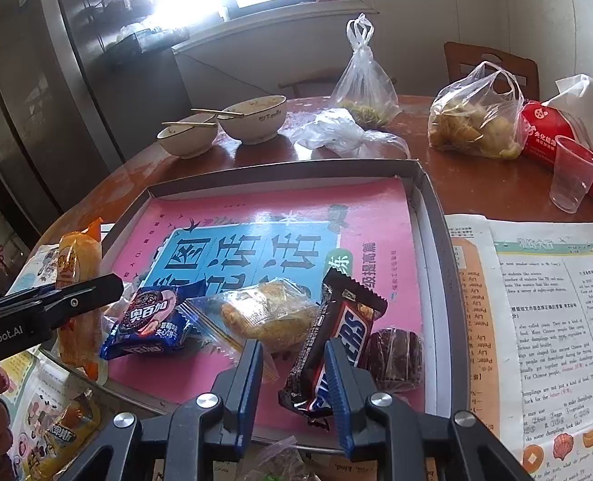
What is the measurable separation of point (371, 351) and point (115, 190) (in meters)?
0.53

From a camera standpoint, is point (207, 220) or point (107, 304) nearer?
point (107, 304)

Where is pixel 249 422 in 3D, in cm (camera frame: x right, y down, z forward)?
(-1.5, 5.5, 7.2)

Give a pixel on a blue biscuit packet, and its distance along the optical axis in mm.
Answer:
(148, 324), 154 mm

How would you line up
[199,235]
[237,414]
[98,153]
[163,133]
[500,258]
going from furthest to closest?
[98,153]
[163,133]
[199,235]
[500,258]
[237,414]

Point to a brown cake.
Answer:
(396, 357)

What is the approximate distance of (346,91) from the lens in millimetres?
402

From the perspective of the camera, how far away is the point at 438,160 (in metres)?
0.31

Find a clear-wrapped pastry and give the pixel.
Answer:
[270,315]

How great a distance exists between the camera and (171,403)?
0.14m

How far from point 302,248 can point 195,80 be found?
4.228 feet

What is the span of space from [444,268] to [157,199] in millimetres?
311

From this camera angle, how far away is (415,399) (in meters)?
0.11

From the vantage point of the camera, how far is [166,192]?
0.31m

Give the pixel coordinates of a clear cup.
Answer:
(574, 180)

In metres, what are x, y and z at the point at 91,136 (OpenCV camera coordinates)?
(-0.637, -0.351, 0.663)

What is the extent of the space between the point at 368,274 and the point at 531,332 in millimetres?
128

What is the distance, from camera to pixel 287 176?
0.889ft

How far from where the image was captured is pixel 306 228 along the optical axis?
0.23 metres

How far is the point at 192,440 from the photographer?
0.05 m

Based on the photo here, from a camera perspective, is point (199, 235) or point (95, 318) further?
point (199, 235)
